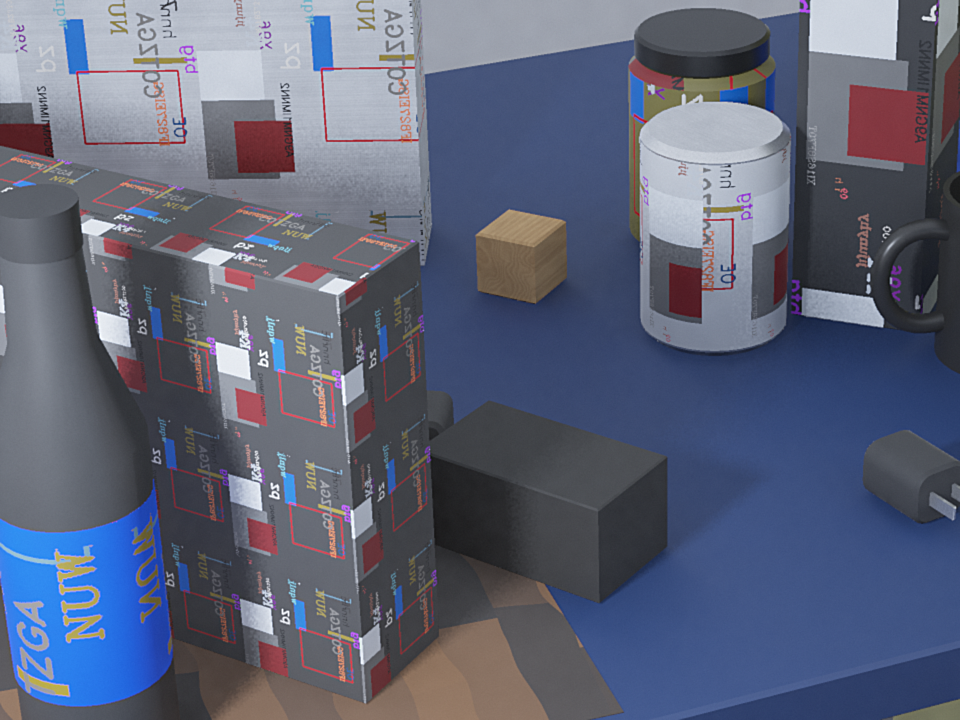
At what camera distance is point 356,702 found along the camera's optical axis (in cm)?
97.5

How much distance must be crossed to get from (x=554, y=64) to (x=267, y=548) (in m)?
0.701

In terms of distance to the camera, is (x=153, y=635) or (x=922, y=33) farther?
(x=922, y=33)

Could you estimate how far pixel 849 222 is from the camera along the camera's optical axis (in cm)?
123.0

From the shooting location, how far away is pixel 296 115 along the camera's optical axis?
4.252ft

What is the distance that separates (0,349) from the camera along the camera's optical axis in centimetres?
100.0

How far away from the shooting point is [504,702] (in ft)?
3.186

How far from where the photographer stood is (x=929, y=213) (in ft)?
4.008

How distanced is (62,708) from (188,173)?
1.522ft

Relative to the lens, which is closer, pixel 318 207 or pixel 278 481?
pixel 278 481

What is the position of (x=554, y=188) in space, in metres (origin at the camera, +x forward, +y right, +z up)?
(1.421, 0.043, 0.099)

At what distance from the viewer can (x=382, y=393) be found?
36.66 inches

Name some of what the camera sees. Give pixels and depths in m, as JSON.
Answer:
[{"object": "plug", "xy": [913, 476], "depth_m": 1.069}, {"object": "mug", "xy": [948, 277], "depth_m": 1.190}]

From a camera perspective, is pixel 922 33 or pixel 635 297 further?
pixel 635 297

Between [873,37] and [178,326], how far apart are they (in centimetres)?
41.4

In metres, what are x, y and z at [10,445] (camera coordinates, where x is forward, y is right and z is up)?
(0.868, -0.166, -0.030)

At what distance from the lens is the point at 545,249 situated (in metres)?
1.282

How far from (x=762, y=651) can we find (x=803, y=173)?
317 millimetres
